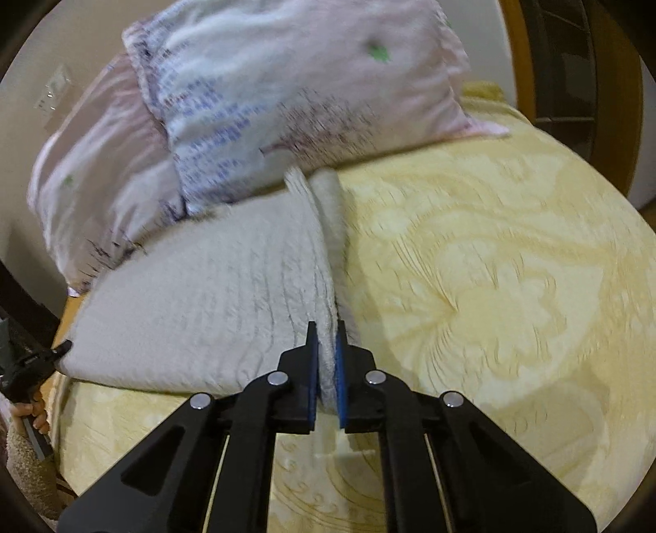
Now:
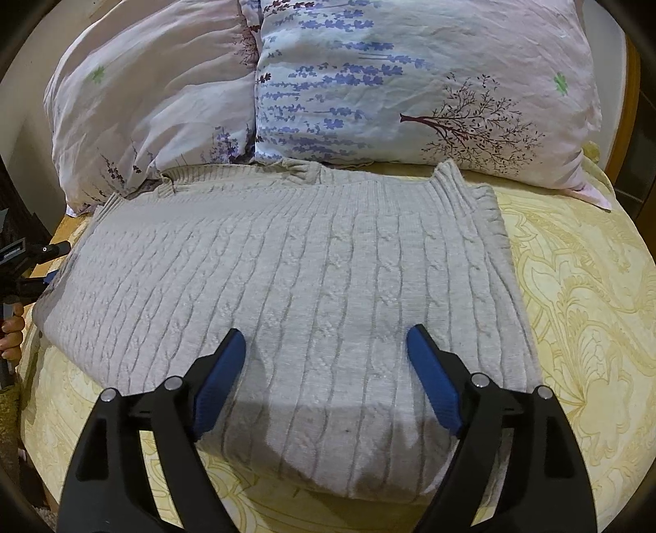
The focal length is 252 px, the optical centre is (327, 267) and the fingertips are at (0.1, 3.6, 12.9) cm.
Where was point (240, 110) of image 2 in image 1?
[171, 182]
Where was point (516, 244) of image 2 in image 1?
[368, 204]
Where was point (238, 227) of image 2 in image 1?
[188, 263]
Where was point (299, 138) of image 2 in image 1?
[207, 192]
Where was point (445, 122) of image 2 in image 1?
[292, 140]
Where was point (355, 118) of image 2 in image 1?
[234, 165]
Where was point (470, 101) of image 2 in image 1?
[302, 115]
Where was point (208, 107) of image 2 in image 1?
[149, 187]
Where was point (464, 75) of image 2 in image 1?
[290, 98]
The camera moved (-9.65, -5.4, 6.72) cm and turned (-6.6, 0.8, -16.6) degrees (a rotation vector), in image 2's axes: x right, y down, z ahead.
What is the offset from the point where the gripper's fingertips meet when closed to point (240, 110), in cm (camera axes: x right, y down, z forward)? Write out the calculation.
Same point in image 1: (171, 182)
Lens distortion: too large to triangulate
Depth by eye ≈ 22.3 cm
Right of the camera ≈ -9.5 cm
Down from the camera ≈ -17.1 cm
From the fingertips = (right, down, depth) - fingertips = (-9.5, -17.1, 22.3) - (0.1, 3.6, 12.9) = (-9.6, -20.7, 9.4) cm
Would closing now pinch that exact spot? no
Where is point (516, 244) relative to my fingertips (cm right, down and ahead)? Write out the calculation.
Same point in image 1: (368, 204)
Lens distortion: too large to triangulate
Depth by eye ≈ 15.9 cm
Right of the camera ≈ 15.1 cm
Down from the camera ≈ -1.8 cm
From the fingertips = (right, down, depth) - fingertips = (15.1, -1.8, 15.9) - (0.1, 3.6, 12.9) = (15.0, -5.4, 3.0) cm
Would closing now pinch that exact spot? no
